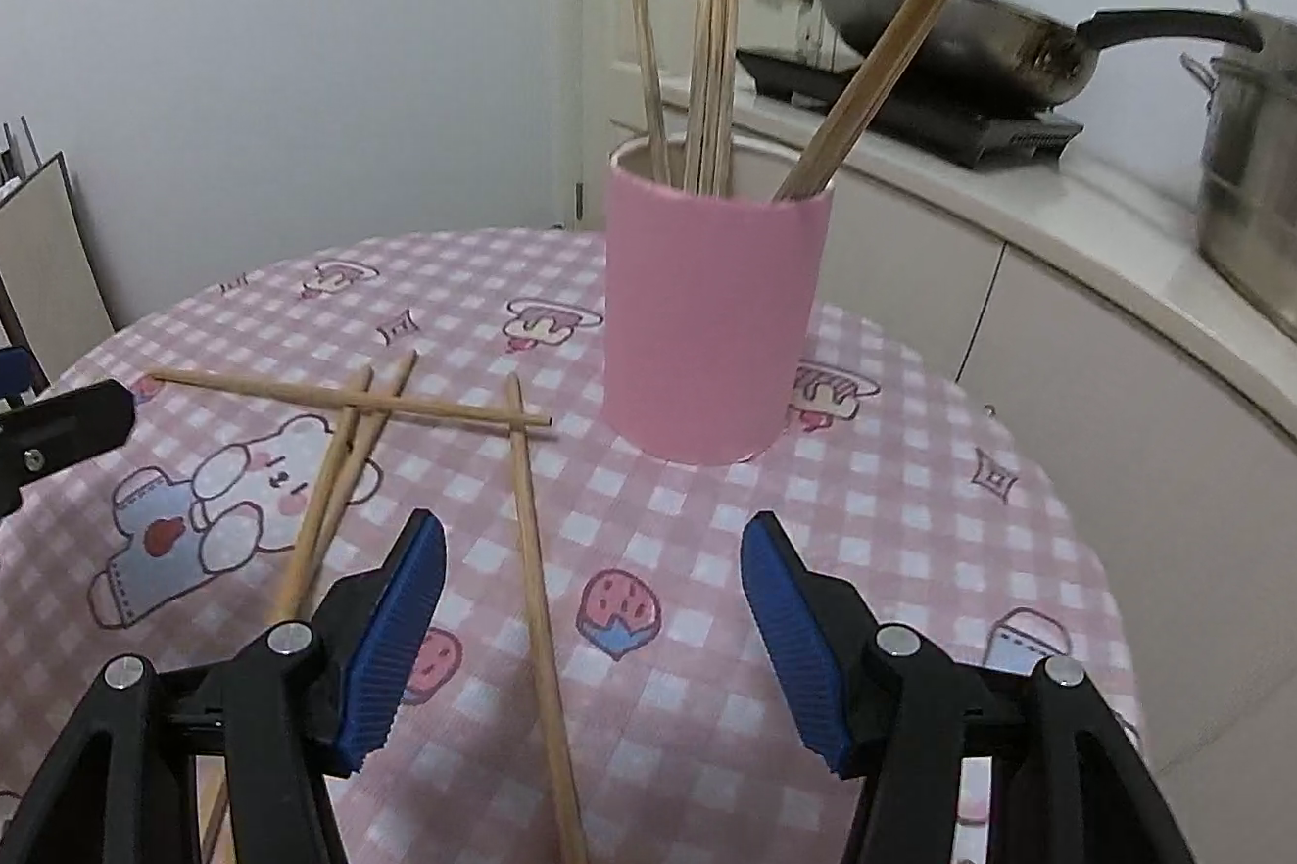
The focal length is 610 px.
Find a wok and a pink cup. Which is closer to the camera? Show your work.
Wok: at (1014, 56), depth ≈ 36.7 cm
Pink cup: at (709, 300), depth ≈ 19.0 cm
Depths: 19.0 < 36.7
Answer: pink cup
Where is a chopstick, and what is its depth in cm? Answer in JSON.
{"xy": [916, 17], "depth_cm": 10.3}
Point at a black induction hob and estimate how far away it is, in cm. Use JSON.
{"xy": [965, 131], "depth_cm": 35.9}
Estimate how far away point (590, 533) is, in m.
0.206
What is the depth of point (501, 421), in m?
0.250
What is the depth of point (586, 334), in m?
0.306
